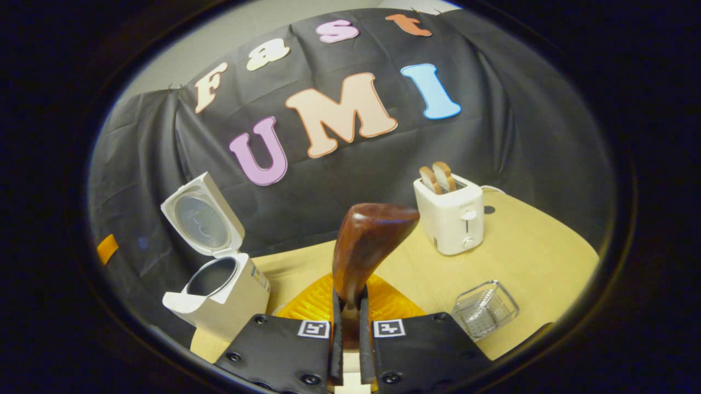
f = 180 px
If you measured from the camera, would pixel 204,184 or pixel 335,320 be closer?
pixel 335,320
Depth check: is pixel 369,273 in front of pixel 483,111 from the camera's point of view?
yes
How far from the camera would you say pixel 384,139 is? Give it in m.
0.630 m
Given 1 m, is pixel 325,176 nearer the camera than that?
yes
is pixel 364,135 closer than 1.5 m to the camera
yes
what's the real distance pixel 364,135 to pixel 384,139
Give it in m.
0.078 m
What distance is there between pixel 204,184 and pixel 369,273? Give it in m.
0.415 m
